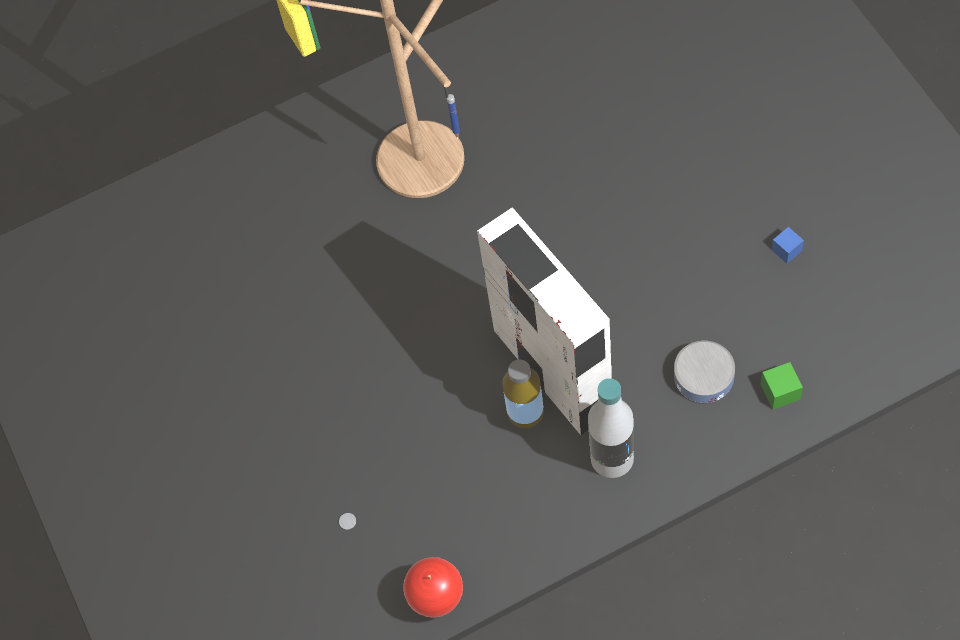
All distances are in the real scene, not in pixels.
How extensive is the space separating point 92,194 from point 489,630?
1.032 metres

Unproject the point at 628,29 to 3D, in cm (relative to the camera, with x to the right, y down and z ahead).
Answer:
(23.5, -46.0, 274.7)

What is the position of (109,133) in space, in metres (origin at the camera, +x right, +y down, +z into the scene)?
(-0.770, -0.388, 3.605)

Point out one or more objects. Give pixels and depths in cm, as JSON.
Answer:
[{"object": "box", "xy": [545, 316], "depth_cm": 221.8}, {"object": "sponge", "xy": [299, 25], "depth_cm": 233.7}]

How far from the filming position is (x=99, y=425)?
2.509m

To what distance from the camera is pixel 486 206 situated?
2.621m

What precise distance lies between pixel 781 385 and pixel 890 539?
79.3 centimetres

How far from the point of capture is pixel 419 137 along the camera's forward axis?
8.526 ft

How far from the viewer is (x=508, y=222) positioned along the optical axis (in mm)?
2264

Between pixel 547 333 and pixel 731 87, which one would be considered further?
pixel 731 87

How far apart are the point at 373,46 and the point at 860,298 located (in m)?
1.488

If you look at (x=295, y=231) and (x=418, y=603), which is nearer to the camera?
(x=418, y=603)

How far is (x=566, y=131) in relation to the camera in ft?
8.760

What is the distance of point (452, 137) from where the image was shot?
2666mm

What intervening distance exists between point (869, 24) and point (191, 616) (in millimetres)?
1370

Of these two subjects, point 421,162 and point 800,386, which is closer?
point 800,386

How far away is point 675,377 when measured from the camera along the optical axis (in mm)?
2440

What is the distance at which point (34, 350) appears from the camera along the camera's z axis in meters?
2.574
